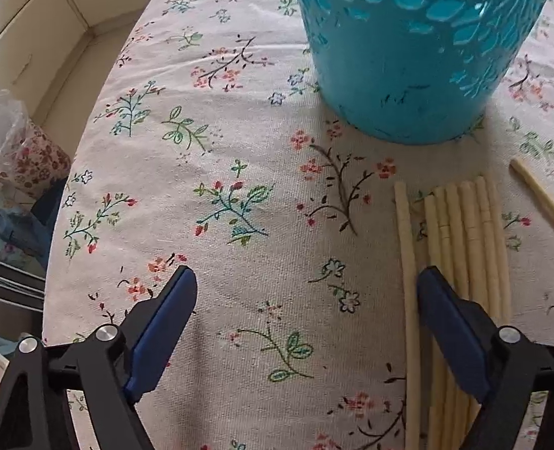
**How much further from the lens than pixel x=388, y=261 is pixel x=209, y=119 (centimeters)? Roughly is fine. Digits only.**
4

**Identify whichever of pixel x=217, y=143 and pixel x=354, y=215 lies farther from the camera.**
pixel x=217, y=143

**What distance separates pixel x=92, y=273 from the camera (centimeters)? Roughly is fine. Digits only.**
14

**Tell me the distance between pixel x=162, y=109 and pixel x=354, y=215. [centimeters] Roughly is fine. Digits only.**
13

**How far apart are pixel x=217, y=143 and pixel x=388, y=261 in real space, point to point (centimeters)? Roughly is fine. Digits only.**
10

